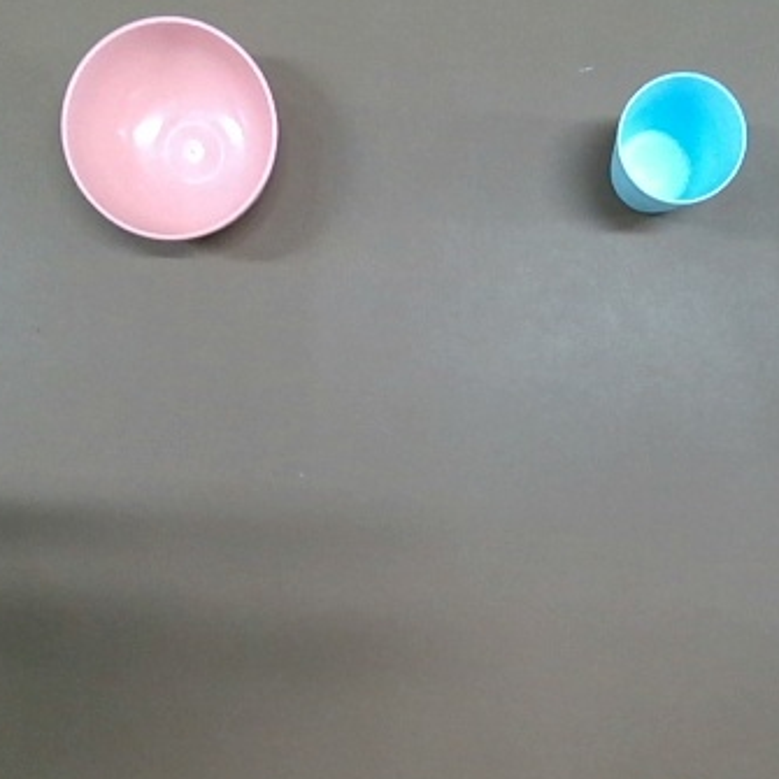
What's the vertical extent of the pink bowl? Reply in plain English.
The pink bowl rises 1.7 in from the table.

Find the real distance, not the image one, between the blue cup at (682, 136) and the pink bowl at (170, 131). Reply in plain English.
distance from the blue cup at (682, 136) to the pink bowl at (170, 131) is roughly 13.2 in

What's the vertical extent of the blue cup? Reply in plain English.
As it sits, the blue cup is 2.2 in tall.

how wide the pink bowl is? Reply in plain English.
From the image, the width of the pink bowl is estimated at 5.2 in.

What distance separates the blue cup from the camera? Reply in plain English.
The camera sees the blue cup at a depth of 23.2 in.

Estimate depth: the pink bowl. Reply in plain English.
Judging by eye, the pink bowl is 23.1 in from the camera.

